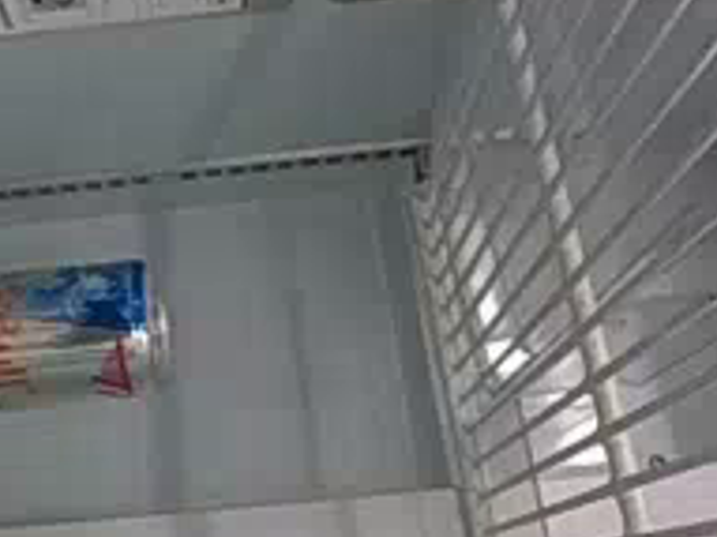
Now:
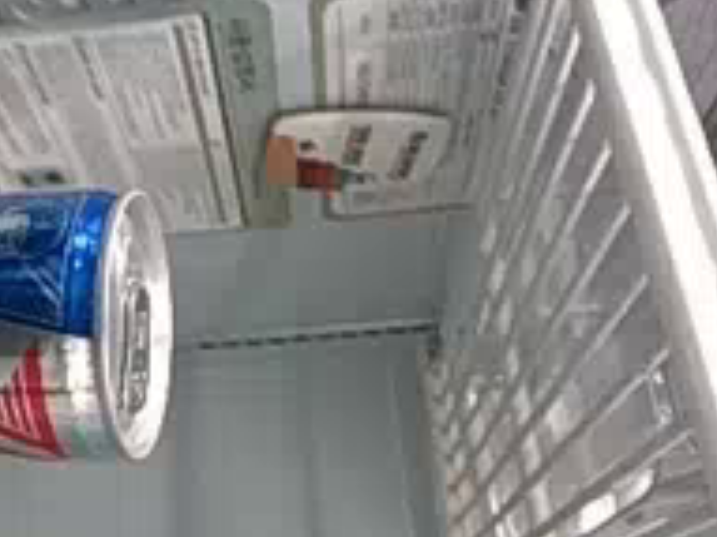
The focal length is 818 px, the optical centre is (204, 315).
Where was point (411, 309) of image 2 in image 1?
[400, 127]
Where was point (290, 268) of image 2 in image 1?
[285, 69]
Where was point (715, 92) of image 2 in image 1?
out of view
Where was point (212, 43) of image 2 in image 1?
out of view
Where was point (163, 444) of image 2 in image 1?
hidden
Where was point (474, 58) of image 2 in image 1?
out of view
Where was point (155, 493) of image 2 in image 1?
hidden
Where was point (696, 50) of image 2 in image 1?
out of view
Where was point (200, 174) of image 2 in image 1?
out of view
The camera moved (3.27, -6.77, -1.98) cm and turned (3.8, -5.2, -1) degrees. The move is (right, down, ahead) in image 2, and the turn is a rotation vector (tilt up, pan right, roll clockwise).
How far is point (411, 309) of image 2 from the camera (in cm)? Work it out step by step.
Same point in image 1: (400, 127)
Lens distortion: small
Without the rotation = (400, 127) rotated by (-3.8, 5.2, 1) degrees = (480, 183)
Disparity in y = 183 - 309 = -126 px
Pixels from centre = 183 - 315 = -132 px
Depth = (focal length · move down - pixels from centre · move ahead) / disparity = (818 · (-6.77) - (-132) · (-1.98)) / (-126) = (-5537.86 - 261.36) / (-126) = -5799.22 / (-126) = 46.0 cm
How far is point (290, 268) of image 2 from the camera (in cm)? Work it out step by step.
Same point in image 1: (285, 69)
Lens distortion: small
Without the rotation = (285, 69) rotated by (-3.8, 5.2, 1) degrees = (363, 126)
Disparity in y = 126 - 268 = -142 px
Pixels from centre = 126 - 315 = -189 px
Depth = (focal length · move down - pixels from centre · move ahead) / disparity = (818 · (-6.77) - (-189) · (-1.98)) / (-142) = (-5537.86 - 374.22) / (-142) = -5912.08 / (-142) = 41.6 cm
